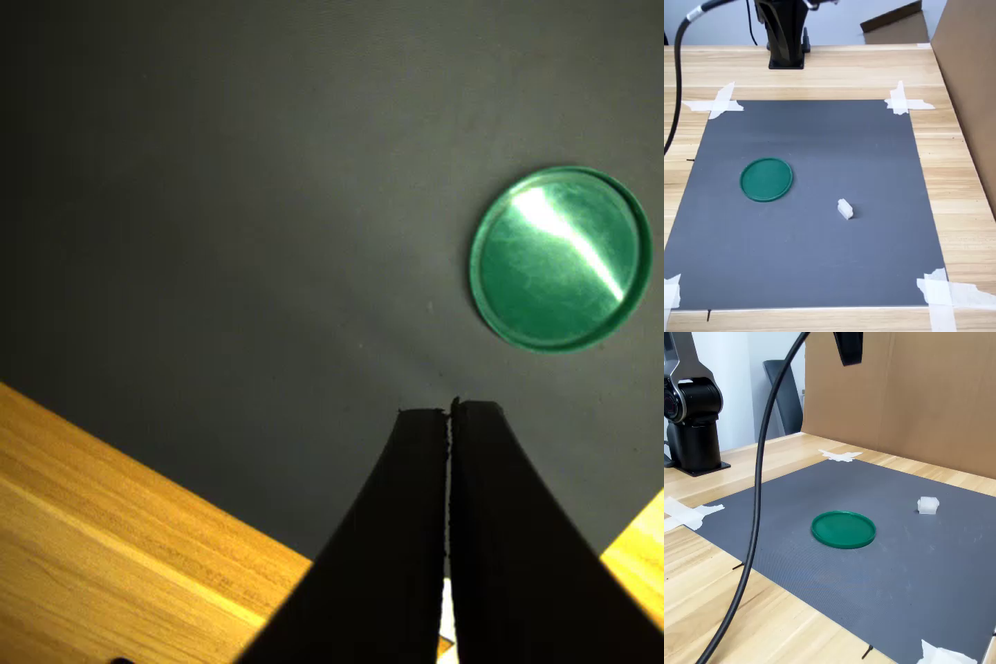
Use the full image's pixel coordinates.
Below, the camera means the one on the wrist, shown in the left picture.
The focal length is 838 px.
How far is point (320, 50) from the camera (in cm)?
29.6
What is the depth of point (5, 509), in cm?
32.2
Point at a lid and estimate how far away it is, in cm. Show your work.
Position in the image: (560, 258)
Edge pixels: (491, 329), (629, 191)
Size in pixels = √((629 - 491)² + (329 - 191)²) = 195 px
Physical size ≈ 7.6 cm
Distance = focal length · physical size / size in pixels = 838 · 7.6 / 195 = 32.7 cm
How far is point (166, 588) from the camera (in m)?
0.336
